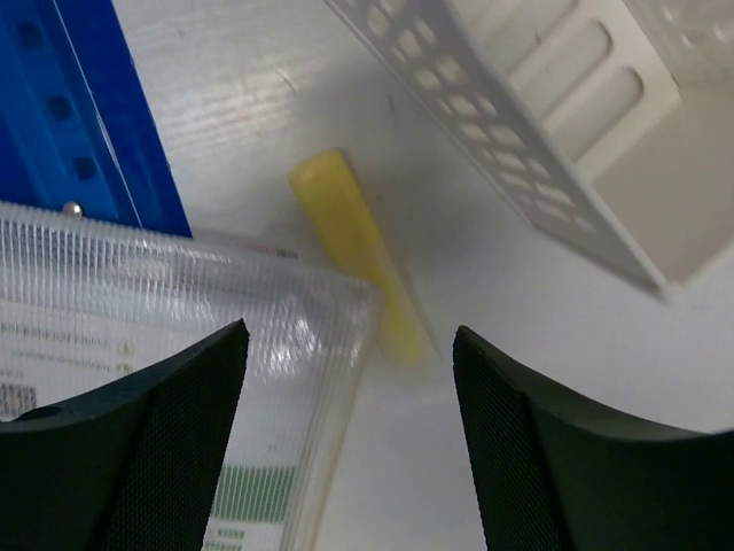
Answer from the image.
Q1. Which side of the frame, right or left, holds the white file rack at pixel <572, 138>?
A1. right

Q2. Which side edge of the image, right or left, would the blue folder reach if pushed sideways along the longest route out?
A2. right

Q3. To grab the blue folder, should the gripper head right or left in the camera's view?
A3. left

